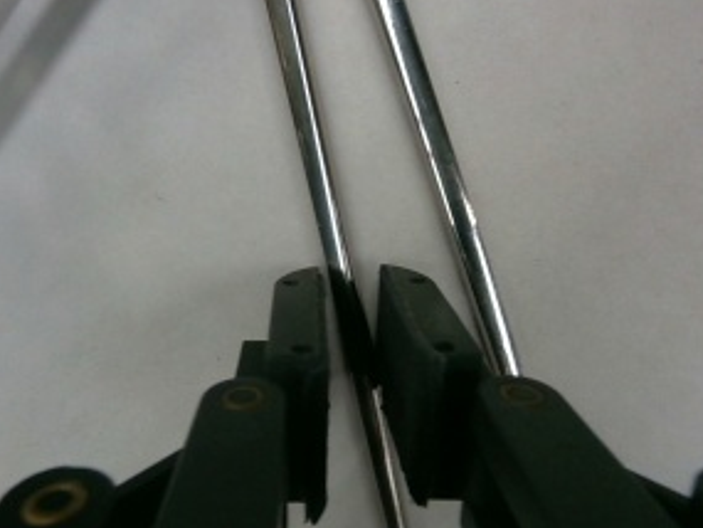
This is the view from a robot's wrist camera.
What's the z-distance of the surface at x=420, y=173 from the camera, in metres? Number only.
0.112
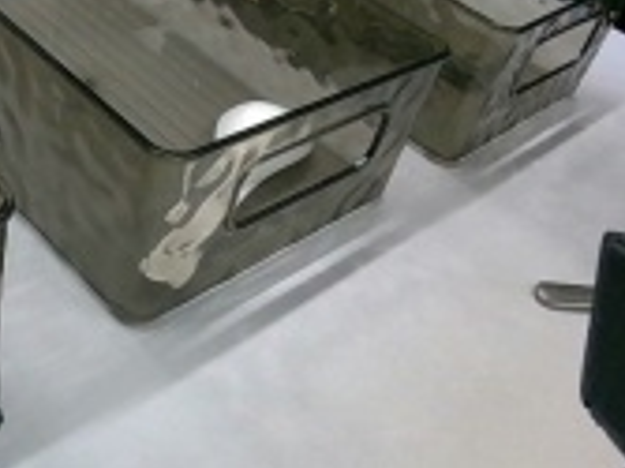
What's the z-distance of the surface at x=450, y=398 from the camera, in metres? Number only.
0.296
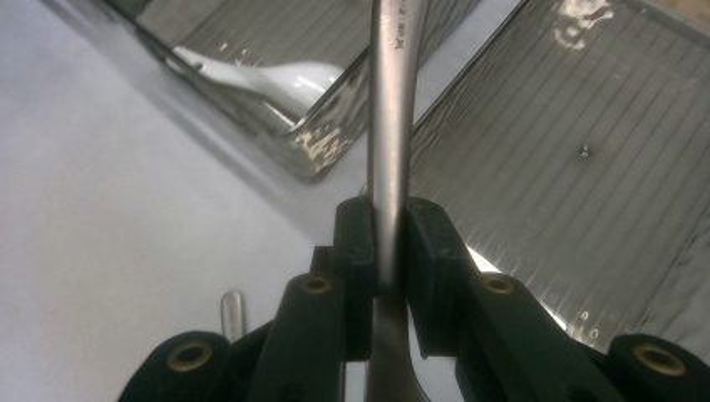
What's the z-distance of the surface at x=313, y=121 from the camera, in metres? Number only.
0.165
